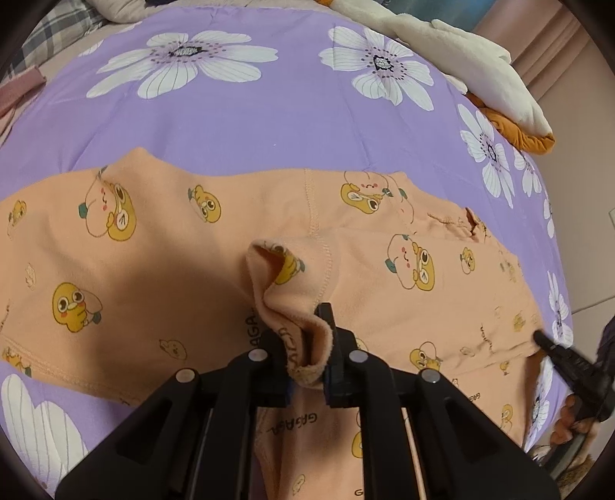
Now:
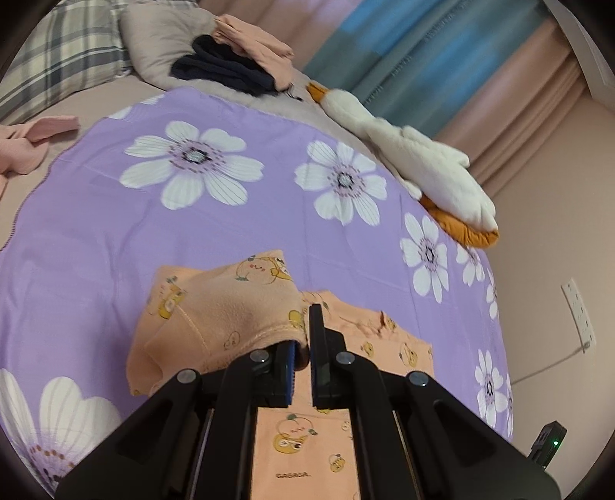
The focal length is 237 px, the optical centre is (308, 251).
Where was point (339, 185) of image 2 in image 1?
[377, 68]
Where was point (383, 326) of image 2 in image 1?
[474, 226]
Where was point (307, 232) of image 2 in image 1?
[352, 108]
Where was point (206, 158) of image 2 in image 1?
[200, 50]
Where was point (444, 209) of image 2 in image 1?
[494, 107]
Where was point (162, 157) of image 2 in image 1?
[141, 60]
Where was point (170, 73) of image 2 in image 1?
[146, 5]
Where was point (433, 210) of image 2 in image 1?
[482, 109]
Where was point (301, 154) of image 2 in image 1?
[322, 41]
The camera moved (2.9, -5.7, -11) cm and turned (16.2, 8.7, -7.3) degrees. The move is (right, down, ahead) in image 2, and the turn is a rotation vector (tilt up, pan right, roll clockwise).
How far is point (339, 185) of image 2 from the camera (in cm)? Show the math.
Match in image 1: (377, 68)
Lens distortion: too large to triangulate
Depth by eye ~ 50.0 cm
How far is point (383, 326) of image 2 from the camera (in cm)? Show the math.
Match in image 1: (474, 226)
Lens distortion: too large to triangulate
Depth by eye ~ 34.5 cm
